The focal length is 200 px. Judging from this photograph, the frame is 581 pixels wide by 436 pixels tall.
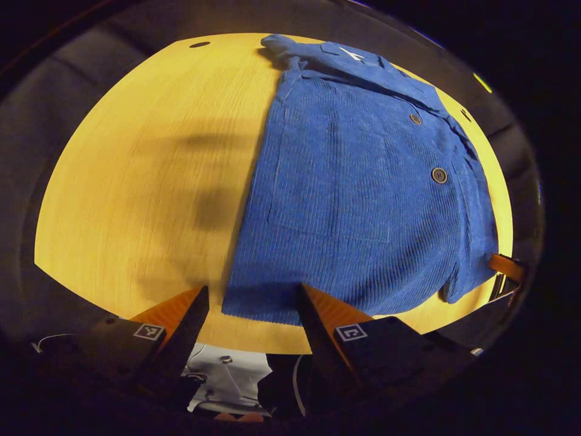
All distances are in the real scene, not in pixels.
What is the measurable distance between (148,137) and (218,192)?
0.130 m

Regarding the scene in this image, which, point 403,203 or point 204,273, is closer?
point 204,273

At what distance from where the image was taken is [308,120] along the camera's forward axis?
0.188 meters

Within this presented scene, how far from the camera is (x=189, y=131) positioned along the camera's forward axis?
173mm

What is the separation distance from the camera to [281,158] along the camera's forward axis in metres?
0.174

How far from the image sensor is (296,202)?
0.542 ft

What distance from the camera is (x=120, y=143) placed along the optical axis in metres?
0.156

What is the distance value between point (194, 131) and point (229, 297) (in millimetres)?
195

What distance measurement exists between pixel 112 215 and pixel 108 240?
3.1 cm

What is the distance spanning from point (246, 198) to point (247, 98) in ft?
0.503

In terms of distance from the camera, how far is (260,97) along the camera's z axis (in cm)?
19.6

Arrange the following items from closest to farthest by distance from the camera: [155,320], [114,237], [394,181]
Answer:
[155,320] → [114,237] → [394,181]

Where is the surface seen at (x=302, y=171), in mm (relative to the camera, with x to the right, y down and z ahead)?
(13, -49, 174)

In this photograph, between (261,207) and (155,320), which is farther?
(261,207)

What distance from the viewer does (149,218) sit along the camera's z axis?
0.477 feet

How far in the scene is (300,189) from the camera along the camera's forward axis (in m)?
0.169

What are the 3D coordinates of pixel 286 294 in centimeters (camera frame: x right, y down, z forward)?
(-0.1, 7.2, 14.9)

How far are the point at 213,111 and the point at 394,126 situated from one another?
235 millimetres

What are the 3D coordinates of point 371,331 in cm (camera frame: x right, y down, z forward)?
(4.3, 6.1, 7.4)

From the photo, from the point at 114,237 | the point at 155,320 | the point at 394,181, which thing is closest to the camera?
the point at 155,320

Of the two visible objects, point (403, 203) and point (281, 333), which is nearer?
point (281, 333)

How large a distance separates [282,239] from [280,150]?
95 millimetres

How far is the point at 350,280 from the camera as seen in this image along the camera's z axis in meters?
0.155
